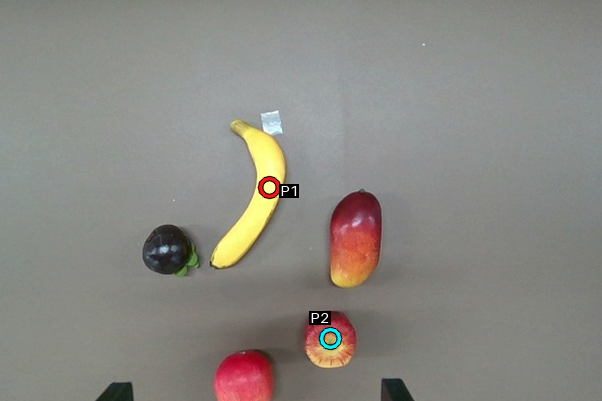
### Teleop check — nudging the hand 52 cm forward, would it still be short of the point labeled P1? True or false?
False.

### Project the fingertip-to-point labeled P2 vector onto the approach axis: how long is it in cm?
33.6 cm.

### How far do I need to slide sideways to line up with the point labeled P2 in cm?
Right by 6.2 cm.

